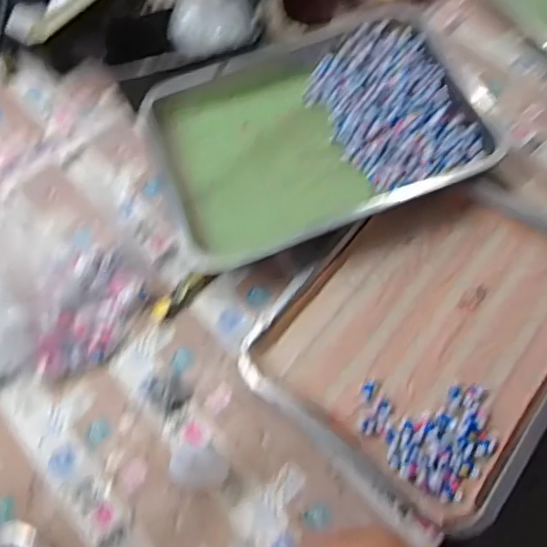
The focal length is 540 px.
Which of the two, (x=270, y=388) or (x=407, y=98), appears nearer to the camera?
(x=270, y=388)

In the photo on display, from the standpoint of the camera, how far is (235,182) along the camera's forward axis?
60.2 cm

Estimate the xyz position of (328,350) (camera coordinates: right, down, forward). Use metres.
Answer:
(0.054, 0.074, 0.520)

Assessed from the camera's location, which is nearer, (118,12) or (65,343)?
(65,343)

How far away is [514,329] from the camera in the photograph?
0.496 metres

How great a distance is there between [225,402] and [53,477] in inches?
6.21

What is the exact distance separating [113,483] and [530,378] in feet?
1.237

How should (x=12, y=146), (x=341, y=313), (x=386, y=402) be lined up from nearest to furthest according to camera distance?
1. (x=386, y=402)
2. (x=341, y=313)
3. (x=12, y=146)

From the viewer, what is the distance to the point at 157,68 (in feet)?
2.037

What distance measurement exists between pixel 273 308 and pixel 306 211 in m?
0.117

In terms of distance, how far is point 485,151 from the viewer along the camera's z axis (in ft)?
1.791

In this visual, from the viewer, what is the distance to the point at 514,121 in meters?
0.589

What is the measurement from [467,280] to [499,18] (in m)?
0.376

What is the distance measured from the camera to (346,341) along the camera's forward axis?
524 mm

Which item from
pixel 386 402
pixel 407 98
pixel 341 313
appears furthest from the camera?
pixel 407 98

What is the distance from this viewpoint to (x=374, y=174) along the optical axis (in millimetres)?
570

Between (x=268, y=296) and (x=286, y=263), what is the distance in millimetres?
41

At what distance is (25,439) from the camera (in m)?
0.515

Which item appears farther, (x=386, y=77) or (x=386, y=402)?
(x=386, y=77)

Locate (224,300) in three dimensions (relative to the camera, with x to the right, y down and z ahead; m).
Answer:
(-0.048, 0.027, 0.556)

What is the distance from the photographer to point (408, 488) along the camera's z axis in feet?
1.422

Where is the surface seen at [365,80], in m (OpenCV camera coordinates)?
(0.106, -0.221, 0.608)

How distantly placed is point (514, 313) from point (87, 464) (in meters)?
0.414
